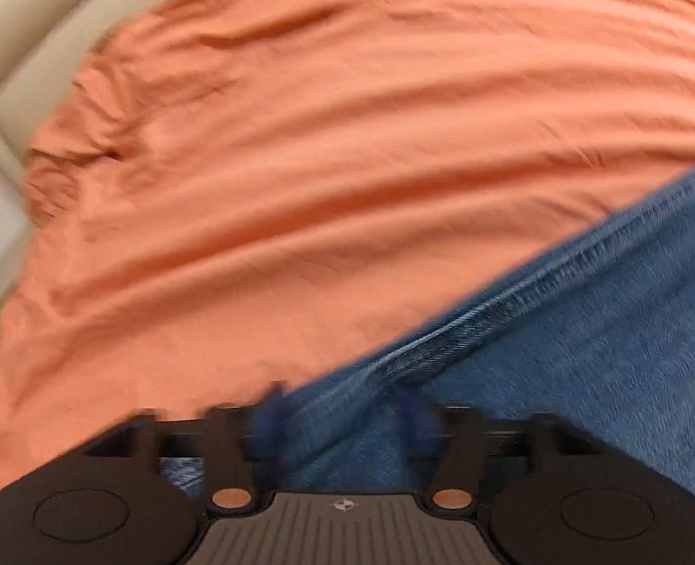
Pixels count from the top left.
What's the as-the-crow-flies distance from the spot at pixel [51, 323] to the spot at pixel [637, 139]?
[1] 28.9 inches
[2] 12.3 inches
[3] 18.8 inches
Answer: [3]
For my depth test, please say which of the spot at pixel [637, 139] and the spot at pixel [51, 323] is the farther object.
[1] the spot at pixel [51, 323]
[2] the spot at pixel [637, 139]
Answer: [1]
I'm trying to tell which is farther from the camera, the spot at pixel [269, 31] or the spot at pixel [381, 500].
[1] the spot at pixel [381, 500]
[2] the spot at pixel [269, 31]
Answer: [2]
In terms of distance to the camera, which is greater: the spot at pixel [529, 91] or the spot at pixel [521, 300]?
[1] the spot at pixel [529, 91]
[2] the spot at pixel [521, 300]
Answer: [1]
